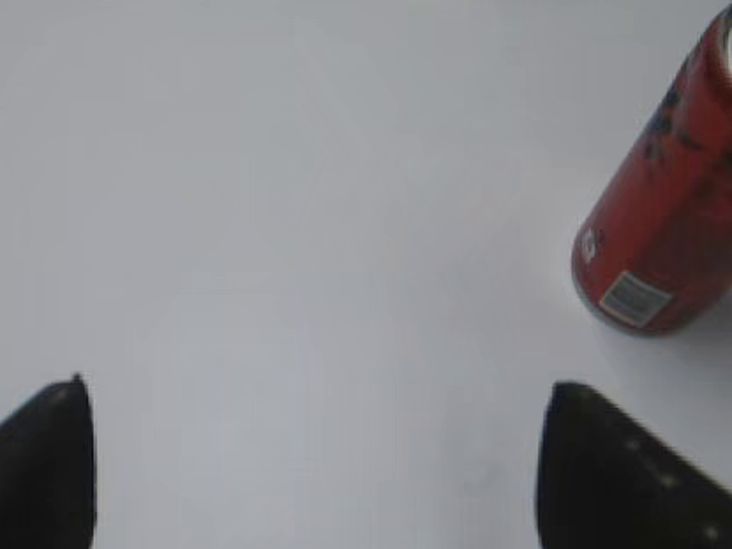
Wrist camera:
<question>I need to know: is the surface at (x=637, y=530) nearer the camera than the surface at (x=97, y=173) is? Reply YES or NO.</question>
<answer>YES</answer>
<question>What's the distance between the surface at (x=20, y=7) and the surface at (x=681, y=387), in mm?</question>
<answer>332mm</answer>
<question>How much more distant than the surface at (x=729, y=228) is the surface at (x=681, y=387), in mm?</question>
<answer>70mm</answer>
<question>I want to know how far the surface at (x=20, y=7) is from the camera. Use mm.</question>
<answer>395mm</answer>
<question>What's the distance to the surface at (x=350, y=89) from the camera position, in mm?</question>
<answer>387mm</answer>
